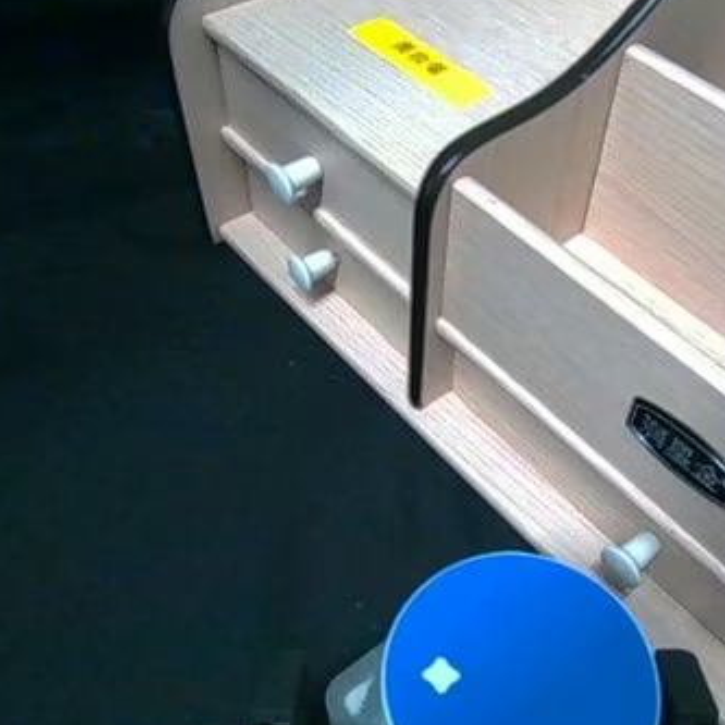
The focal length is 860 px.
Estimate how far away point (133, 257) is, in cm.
30.6
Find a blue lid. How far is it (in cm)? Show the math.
Pixel: (521, 676)
Edge pixels: (384, 690), (658, 690)
Apparent size = 658 − 384 = 274 px
Real size ≈ 5.2 cm
Depth = focal length × real size ÷ apparent size = 860 × 5.2 ÷ 274 = 16.3 cm
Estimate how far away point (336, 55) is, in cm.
24.4
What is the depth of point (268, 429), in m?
0.26
